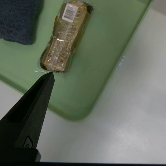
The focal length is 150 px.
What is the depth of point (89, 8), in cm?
23.2
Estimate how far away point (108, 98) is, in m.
0.25
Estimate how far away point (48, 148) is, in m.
0.26
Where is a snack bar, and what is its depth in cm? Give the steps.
Pixel: (64, 43)
Endpoints: (52, 31), (79, 41)
Apparent size = √((79 − 52)² + (41 − 31)²) = 29 px
Actual size ≈ 4.3 cm
Distance from the camera = focal length × actual size ÷ apparent size = 150 × 4.3 ÷ 29 = 22.2 cm
